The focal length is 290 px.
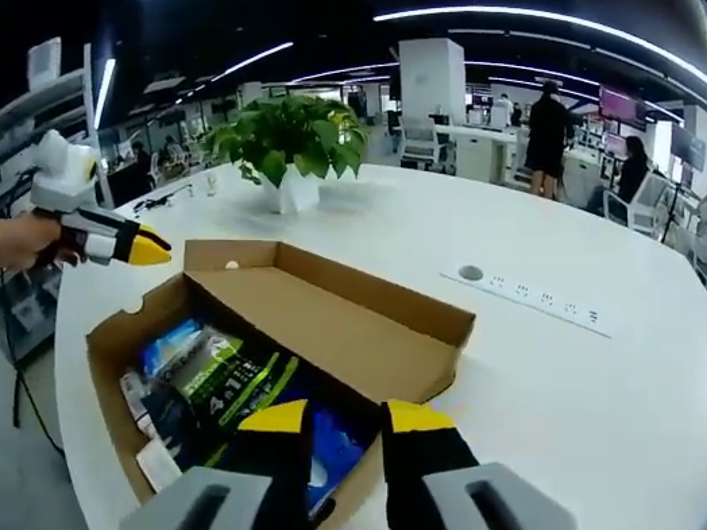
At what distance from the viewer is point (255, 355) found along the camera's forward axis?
0.213 metres

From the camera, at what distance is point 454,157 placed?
3069mm

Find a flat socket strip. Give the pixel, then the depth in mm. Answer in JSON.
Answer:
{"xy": [526, 293], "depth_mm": 365}

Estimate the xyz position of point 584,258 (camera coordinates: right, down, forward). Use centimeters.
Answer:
(47.3, -2.0, 43.8)

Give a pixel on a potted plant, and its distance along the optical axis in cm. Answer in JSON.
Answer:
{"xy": [288, 142], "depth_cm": 55.4}

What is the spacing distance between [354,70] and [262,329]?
6.910m

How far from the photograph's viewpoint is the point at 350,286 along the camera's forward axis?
1.135 feet

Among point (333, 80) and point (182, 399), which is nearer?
point (182, 399)

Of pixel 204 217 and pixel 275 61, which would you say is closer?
pixel 204 217

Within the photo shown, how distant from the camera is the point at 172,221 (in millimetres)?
752

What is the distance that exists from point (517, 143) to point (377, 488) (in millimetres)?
3091

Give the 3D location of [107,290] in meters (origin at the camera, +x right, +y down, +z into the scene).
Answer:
(-0.530, 0.048, 0.440)

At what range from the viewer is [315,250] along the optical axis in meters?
0.511

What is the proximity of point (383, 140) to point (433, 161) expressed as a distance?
2.201 m

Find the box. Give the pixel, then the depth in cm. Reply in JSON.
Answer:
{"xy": [115, 405], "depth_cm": 16.7}

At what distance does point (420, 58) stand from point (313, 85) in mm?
2716

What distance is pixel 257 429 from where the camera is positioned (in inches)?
3.11

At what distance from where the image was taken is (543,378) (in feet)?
0.786

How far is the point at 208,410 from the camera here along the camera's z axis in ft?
0.557

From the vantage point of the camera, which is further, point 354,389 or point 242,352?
point 242,352
